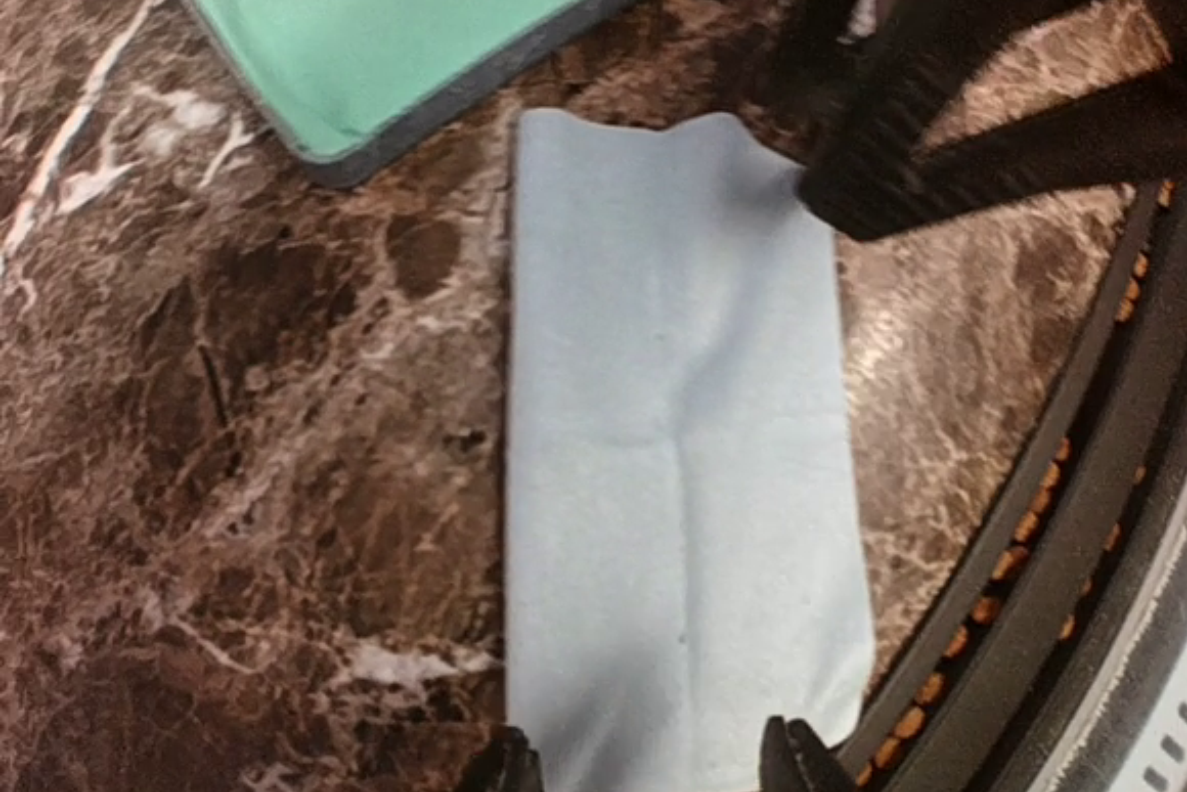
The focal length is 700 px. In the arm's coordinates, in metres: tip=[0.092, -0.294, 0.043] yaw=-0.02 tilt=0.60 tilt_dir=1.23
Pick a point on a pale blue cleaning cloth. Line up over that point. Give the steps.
Pale blue cleaning cloth: at (688, 598)
Where the gripper would land: (615, 692)
Gap right in the picture ≈ 0.015 m
Gap up in the picture ≈ 0.018 m
Picture right, in the arm's axes = (cos(yaw), sin(yaw)) = (cos(-0.02), sin(-0.02)) = (1.000, -0.020)
Picture up, in the arm's axes = (-sin(yaw), cos(yaw)) = (0.020, 1.000)
Move = gap right × picture right + gap up × picture up = 0.015 × (1.000, -0.020) + 0.018 × (0.020, 1.000) = (0.015, 0.018) m
New position = tip + move = (0.092, -0.294) + (0.015, 0.018) = (0.107, -0.276) m
Distance to move = √(0.015² + 0.018²) = 0.023 m
Already lined up (within 0.02 m)? 0.023 ≥ 0.02, so no
